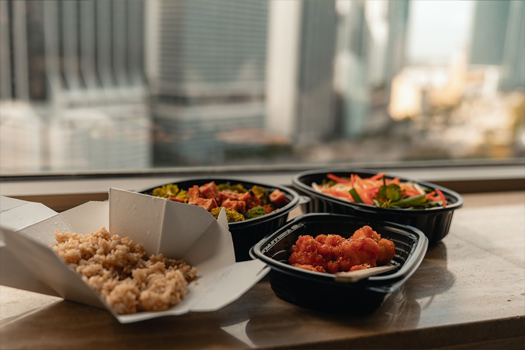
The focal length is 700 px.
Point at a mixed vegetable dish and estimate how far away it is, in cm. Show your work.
Position in the image: (226, 199)
Edges: (151, 192), (286, 204)
Size in pixels = √((286 − 151)² + (204 − 192)²) = 136 px
Actual size ≈ 15.3 cm
Depth = focal length × actual size / size in pixels = 700 × 15.3 / 136 = 78.8 cm
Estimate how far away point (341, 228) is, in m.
0.766
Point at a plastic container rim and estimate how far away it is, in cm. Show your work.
Position in the image: (330, 277)
Edges: (249, 249), (426, 248)
Size in pixels = √((426 − 249)² + (249 − 248)²) = 177 px
Actual size ≈ 16.5 cm
Depth = focal length × actual size / size in pixels = 700 × 16.5 / 177 = 65.3 cm
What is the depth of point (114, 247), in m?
0.640
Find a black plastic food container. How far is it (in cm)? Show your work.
Position in the image: (325, 283)
Edges: (253, 257), (421, 261)
Size in pixels = √((421 − 253)² + (261 − 257)²) = 168 px
Actual size ≈ 15.6 cm
Depth = focal length × actual size / size in pixels = 700 × 15.6 / 168 = 65.0 cm
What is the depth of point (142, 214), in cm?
66.5
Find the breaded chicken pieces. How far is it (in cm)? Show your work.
Position in the image: (342, 251)
Edges: (290, 255), (394, 248)
Size in pixels = √((394 − 290)² + (255 − 248)²) = 104 px
Actual size ≈ 10.1 cm
Depth = focal length × actual size / size in pixels = 700 × 10.1 / 104 = 68.0 cm
